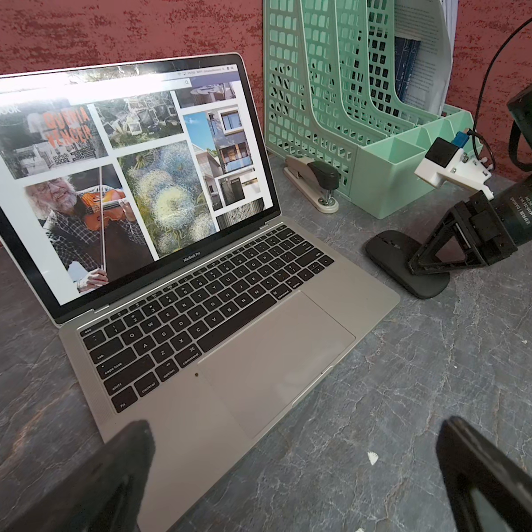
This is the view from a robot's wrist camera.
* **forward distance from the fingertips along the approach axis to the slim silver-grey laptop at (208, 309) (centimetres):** 21
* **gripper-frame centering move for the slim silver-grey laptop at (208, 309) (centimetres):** left: 10; down: 10
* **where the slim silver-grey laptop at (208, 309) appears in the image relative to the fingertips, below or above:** above
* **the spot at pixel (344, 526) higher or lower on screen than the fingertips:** lower
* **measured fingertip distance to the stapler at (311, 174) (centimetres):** 44
